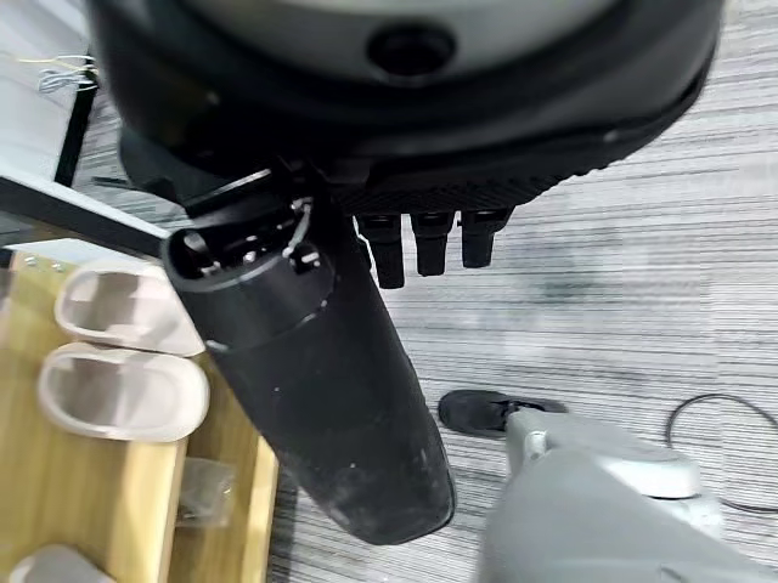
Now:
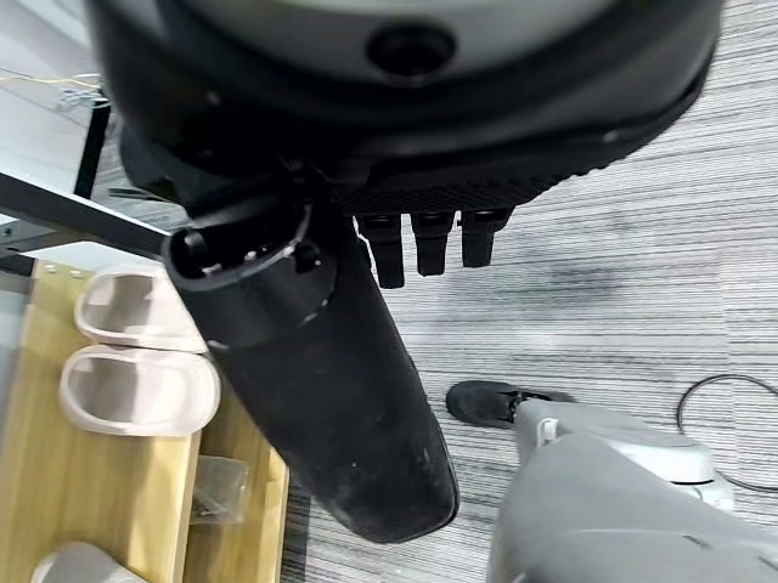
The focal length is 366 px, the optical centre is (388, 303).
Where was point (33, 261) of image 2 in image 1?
[11, 253]
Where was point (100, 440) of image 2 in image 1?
[81, 442]
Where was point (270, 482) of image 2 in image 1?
[256, 487]
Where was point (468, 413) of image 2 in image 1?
[459, 422]
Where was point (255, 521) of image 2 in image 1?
[240, 525]
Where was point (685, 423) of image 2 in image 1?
[673, 440]
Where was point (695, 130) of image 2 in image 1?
[688, 152]
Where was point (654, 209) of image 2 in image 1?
[647, 227]
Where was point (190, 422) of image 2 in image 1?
[176, 427]
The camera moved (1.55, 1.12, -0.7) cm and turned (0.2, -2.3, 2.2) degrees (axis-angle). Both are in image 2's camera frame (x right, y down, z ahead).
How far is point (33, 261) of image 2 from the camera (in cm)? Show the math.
Match in image 1: (11, 253)
Lens distortion: small
With the camera's turn undone = (11, 253) rotated by (-0.2, 2.3, -2.2) degrees = (39, 270)
Shift in y = 270 - 261 = 9 px, too small to triangulate
Depth ≈ 48.3 cm
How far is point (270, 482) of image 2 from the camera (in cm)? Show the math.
Match in image 1: (256, 487)
Lens distortion: small
With the camera's turn undone = (256, 487) rotated by (-0.2, 2.3, -2.2) degrees = (279, 491)
Shift in x = 279 - 270 = 9 px, too small to triangulate
Depth ≈ 58.1 cm
